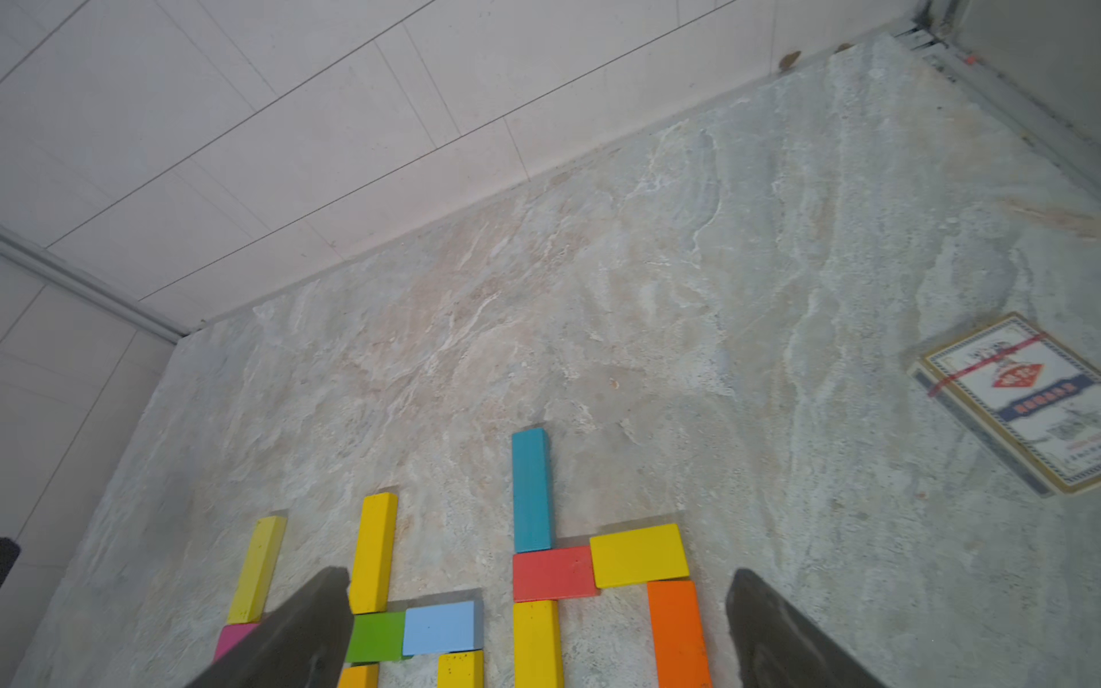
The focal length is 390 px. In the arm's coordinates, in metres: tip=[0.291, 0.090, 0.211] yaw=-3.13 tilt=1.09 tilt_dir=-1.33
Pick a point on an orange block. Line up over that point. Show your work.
Orange block: pixel (674, 605)
Going straight down, the gripper lands at: (655, 617)
Gap right in the image ~ 0.012 m
Gap up in the image ~ 0.006 m
Image right, in the arm's axes = (cos(yaw), sin(yaw)) = (cos(-3.13), sin(-3.13)) = (-1.000, -0.012)
Image up, in the arm's axes = (-sin(yaw), cos(yaw)) = (0.012, -1.000)
Move = gap right * image right + gap up * image up = 0.012 * (-1.000, -0.012) + 0.006 * (0.012, -1.000) = (-0.012, -0.006) m
New position = tip + move = (0.291, 0.090) + (-0.012, -0.006) = (0.279, 0.084) m
Distance to move = sqrt((-0.012)**2 + (-0.006)**2) = 0.013 m
Lined up already (within 0.02 m)? 0.013 < 0.02, so yes
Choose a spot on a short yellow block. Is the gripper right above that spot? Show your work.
Short yellow block: pixel (369, 591)
Going straight down, the gripper lands at: (655, 617)
Gap right in the image ~ -0.233 m
Gap up in the image ~ 0.018 m
Image right, in the arm's axes = (cos(yaw), sin(yaw)) = (cos(-3.13), sin(-3.13)) = (-1.000, -0.012)
Image up, in the arm's axes = (-sin(yaw), cos(yaw)) = (0.012, -1.000)
Move = gap right * image right + gap up * image up = -0.233 * (-1.000, -0.012) + 0.018 * (0.012, -1.000) = (0.233, -0.015) m
New position = tip + move = (0.291, 0.090) + (0.233, -0.015) = (0.524, 0.075) m
Distance to move = sqrt(0.233**2 + (-0.015)**2) = 0.233 m
Lined up (within 0.02 m)? 0.233 >= 0.02, so no
